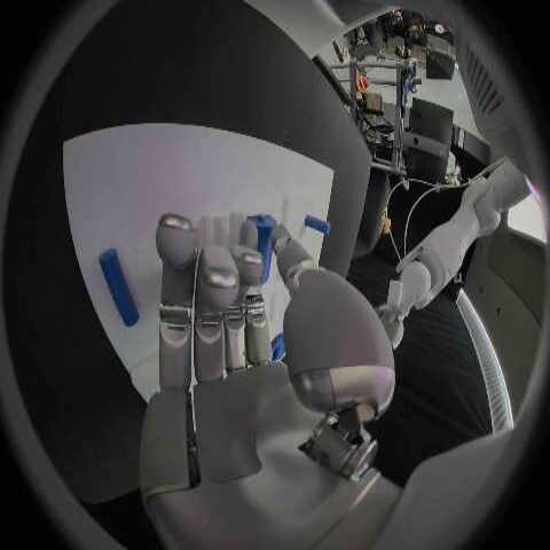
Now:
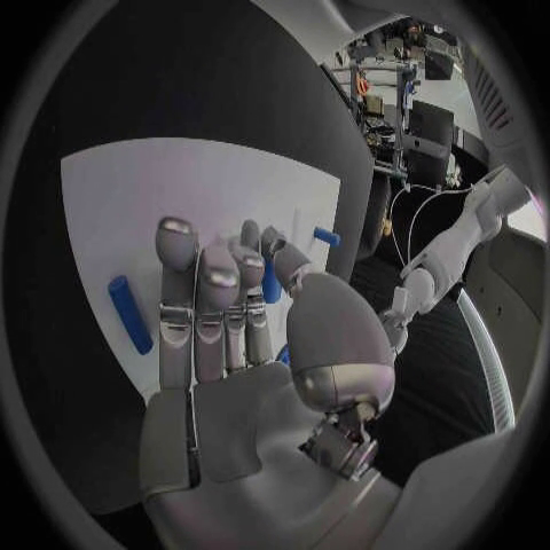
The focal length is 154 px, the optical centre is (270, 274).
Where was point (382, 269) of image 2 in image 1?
[382, 269]
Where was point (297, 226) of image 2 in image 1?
[287, 213]
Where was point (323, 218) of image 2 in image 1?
[316, 207]
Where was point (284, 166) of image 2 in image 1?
[277, 154]
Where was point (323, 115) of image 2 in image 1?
[317, 107]
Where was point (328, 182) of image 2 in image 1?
[321, 173]
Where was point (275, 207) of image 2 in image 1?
[268, 193]
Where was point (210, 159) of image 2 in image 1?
[205, 145]
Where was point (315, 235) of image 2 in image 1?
[306, 223]
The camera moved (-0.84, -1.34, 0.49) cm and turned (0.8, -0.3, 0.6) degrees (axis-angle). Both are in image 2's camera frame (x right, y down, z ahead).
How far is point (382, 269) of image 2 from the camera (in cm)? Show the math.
Same point in image 1: (382, 269)
Lens distortion: too large to triangulate
Estimated depth ≈ 205.3 cm
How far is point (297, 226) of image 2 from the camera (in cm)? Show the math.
Same point in image 1: (287, 213)
Lens distortion: too large to triangulate
Estimated depth ≈ 20.8 cm
